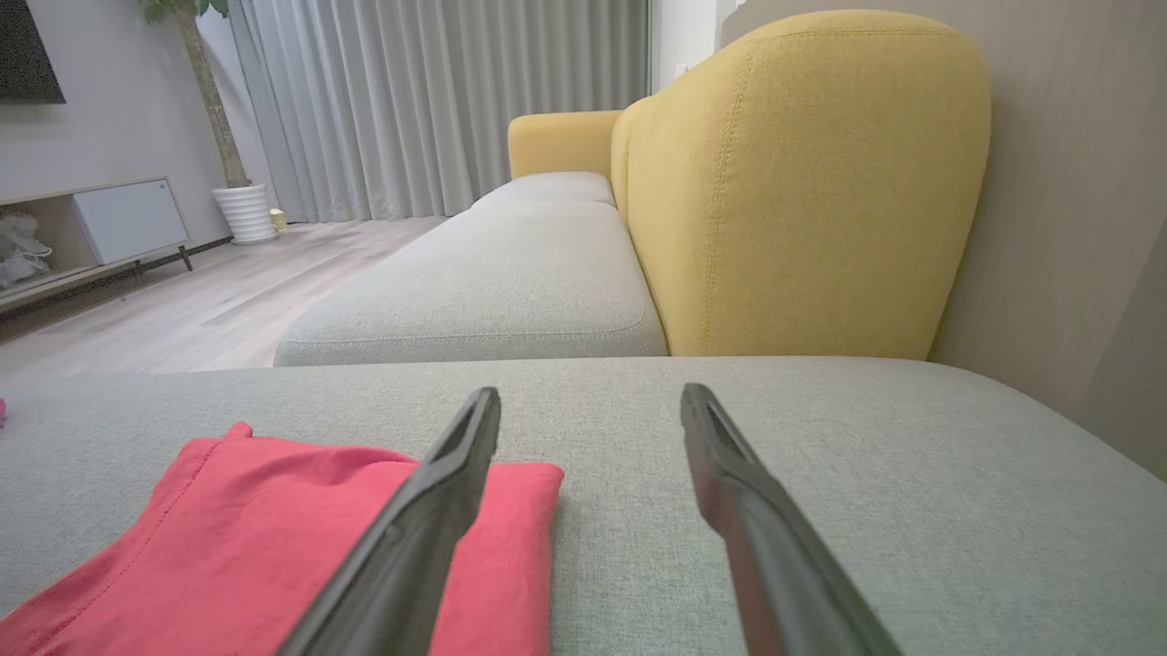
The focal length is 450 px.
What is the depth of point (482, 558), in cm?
19.1
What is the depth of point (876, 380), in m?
0.380
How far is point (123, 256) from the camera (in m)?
2.038
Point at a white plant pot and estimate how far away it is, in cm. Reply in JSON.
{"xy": [244, 211], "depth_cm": 292.8}
